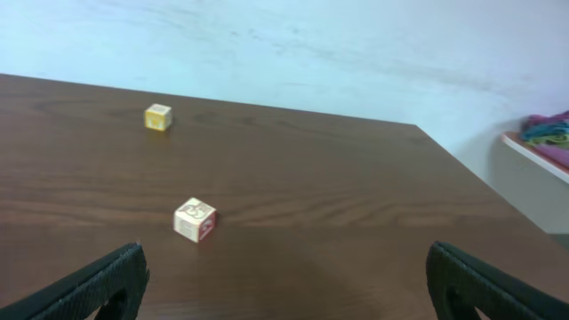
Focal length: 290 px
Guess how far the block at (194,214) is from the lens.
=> 293 millimetres
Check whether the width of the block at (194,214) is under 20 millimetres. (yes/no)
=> no
